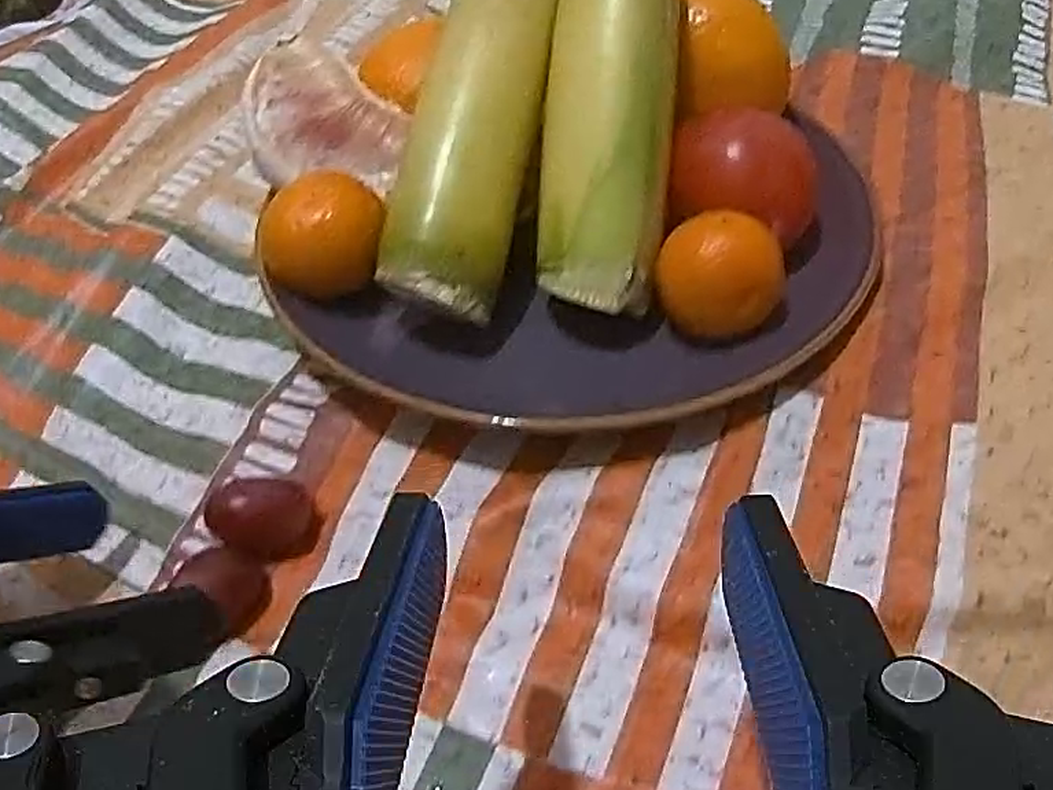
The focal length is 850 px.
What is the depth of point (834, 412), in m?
0.211
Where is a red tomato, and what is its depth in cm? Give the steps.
Location: (742, 158)
Endpoints: (671, 154), (814, 188)
Size in the image = sqrt((814 - 671)^2 + (188 - 154)^2) = 147 px
True size: about 4.2 cm
Depth = focal length * true size / size in the image = 850 * 4.2 / 147 = 24.3 cm
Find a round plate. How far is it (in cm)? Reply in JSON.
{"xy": [544, 363], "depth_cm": 22.7}
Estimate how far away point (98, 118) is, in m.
0.334
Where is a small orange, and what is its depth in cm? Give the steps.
Location: (720, 269)
Endpoints: (655, 275), (784, 275)
Size in the image = 784 - 655 = 129 px
True size: about 3.4 cm
Depth = focal length * true size / size in the image = 850 * 3.4 / 129 = 22.4 cm
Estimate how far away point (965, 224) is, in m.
0.250
